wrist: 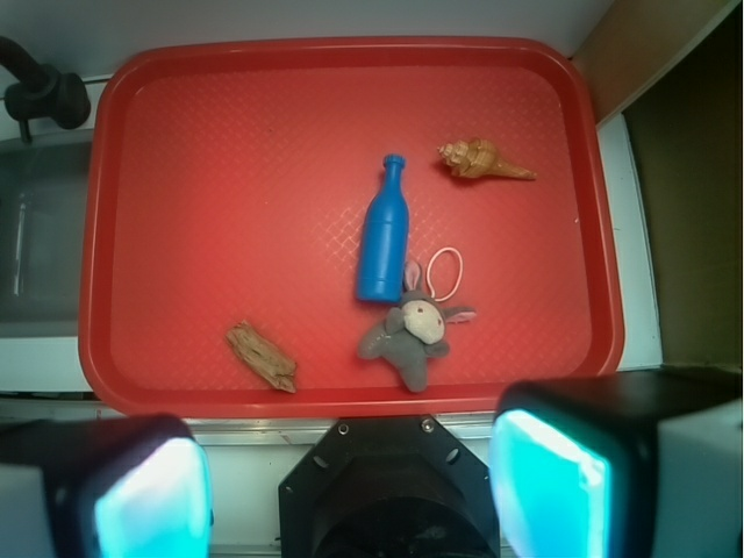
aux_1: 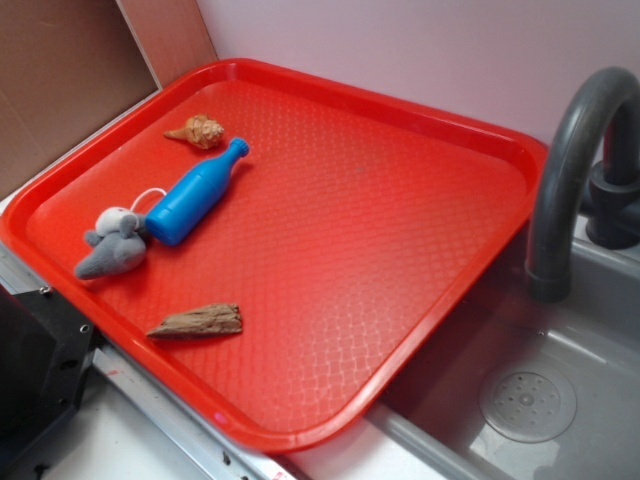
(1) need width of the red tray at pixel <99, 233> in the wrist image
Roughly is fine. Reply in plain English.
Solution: The red tray at pixel <99, 233> in the wrist image is roughly 16 inches across.
